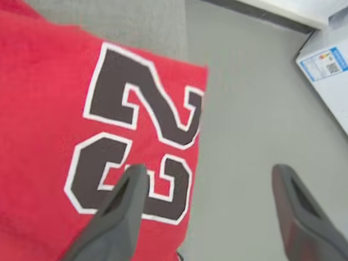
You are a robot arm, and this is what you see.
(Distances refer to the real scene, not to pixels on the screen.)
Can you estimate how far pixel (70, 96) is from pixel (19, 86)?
1.0 in.
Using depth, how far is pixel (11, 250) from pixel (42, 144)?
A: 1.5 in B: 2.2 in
B
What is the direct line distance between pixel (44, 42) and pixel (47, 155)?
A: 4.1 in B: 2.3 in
B
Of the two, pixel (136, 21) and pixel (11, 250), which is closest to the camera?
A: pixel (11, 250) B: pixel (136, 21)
A
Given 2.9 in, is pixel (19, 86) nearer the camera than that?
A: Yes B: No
B
